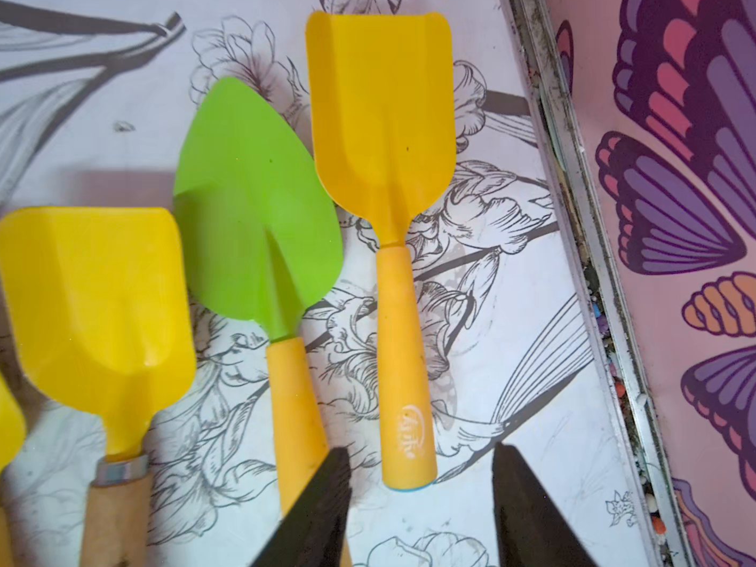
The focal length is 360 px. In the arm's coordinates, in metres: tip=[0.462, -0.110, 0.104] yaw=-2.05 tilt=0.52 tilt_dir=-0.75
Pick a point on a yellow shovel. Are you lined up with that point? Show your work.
Yellow shovel: pixel (379, 116)
Going straight down, the gripper lands at: (403, 392)
Error right in the image ≈ -0.011 m
Error up in the image ≈ 0.119 m
Image right, in the arm's axes = (cos(yaw), sin(yaw)) = (cos(-2.05), sin(-2.05)) = (-0.461, -0.887)
Image up, in the arm's axes = (-sin(yaw), cos(yaw)) = (0.887, -0.461)
Move = error right * image right + error up * image up = -0.011 * (-0.461, -0.887) + 0.119 * (0.887, -0.461) = (0.111, -0.045) m
New position = tip + move = (0.462, -0.110) + (0.111, -0.045) = (0.573, -0.155) m
Distance to move = sqrt(0.111^2 + (-0.045)^2) = 0.120 m
Lined up (within 0.02 m)? 0.120 >= 0.02, so no
